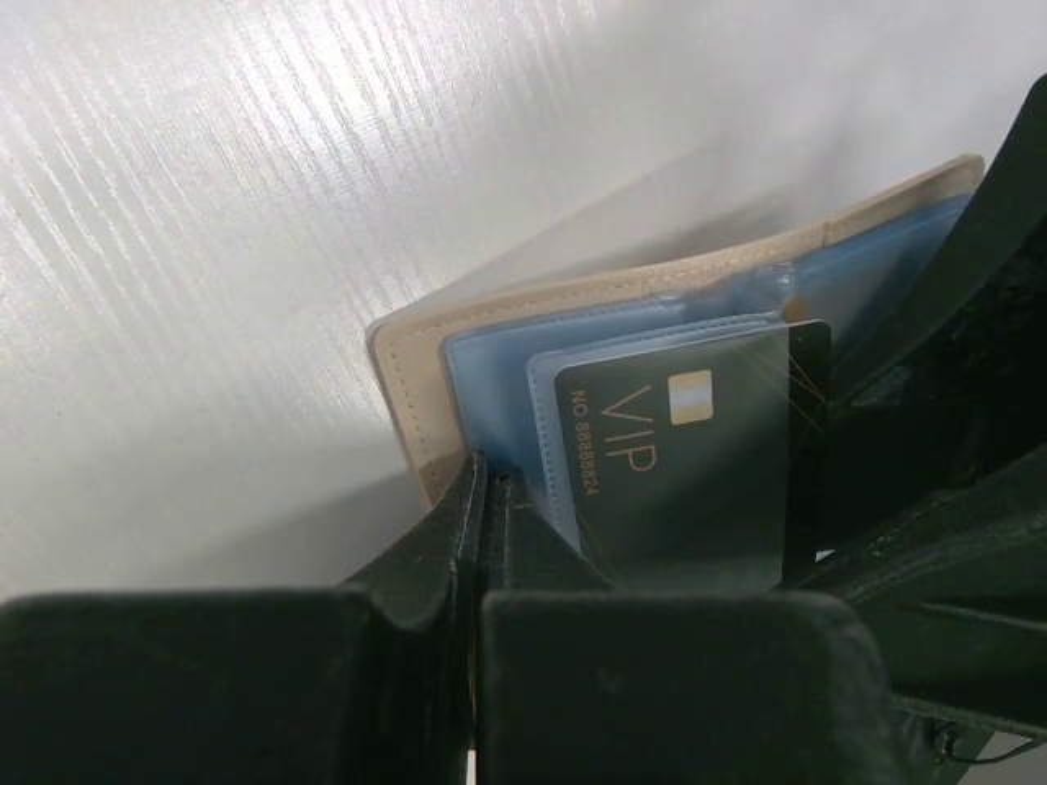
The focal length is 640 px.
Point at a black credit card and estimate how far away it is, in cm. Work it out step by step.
Position in the image: (696, 440)
Endpoints: (569, 484), (824, 450)
Apparent span = sqrt((824 - 569)^2 + (484 - 450)^2) = 257 px
True span ≈ 5.4 cm
Distance from the camera = focal length * true span / apparent span = 640 * 5.4 / 257 = 13.4 cm
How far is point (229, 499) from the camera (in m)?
0.125
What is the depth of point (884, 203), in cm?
14.1
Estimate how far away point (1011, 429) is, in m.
0.136
